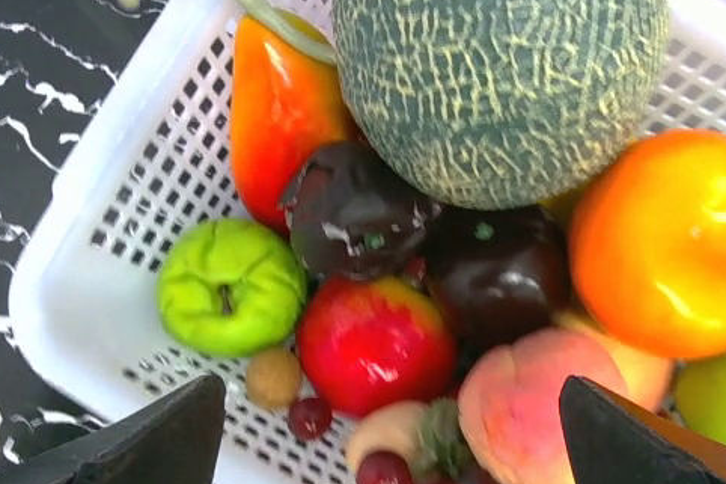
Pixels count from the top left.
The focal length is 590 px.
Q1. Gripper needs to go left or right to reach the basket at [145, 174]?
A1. left

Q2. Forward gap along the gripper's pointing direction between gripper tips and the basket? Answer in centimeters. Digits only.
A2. 12.0

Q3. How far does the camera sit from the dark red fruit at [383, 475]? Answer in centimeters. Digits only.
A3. 21.2

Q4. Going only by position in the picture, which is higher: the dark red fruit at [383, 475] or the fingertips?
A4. The fingertips

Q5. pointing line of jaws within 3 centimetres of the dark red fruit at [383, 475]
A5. No

